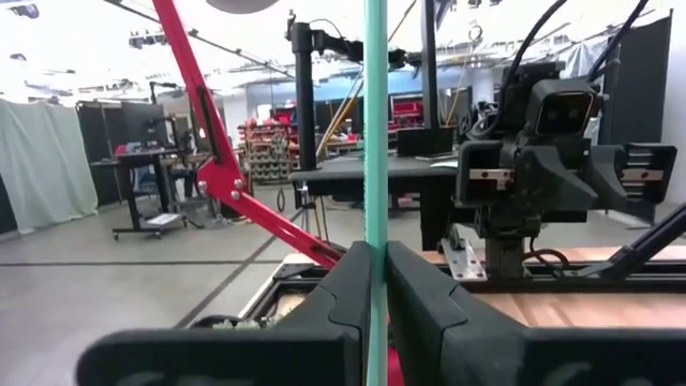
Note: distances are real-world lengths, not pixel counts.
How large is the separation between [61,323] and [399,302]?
269.9cm

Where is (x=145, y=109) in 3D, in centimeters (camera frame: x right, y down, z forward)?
(-202.6, -86.5, 347.4)

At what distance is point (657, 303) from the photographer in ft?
1.53

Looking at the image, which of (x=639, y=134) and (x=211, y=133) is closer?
(x=211, y=133)

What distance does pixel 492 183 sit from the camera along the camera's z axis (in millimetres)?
343

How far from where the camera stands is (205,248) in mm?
3154

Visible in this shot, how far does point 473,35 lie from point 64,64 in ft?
16.77

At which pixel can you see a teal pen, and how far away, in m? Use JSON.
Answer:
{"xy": [375, 129], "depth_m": 0.106}

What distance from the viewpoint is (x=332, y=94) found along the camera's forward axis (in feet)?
15.12

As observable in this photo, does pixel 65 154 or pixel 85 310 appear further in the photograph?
pixel 65 154

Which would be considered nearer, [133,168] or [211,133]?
[211,133]

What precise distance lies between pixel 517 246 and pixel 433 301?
0.52 m

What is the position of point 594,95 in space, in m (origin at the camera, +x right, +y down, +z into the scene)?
(0.229, -0.092, 0.316)

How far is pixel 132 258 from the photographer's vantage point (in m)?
3.00

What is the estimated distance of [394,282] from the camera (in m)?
0.08

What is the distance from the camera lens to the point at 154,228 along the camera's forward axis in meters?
3.49

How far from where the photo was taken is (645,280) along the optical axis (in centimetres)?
49.2

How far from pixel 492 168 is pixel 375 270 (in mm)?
289
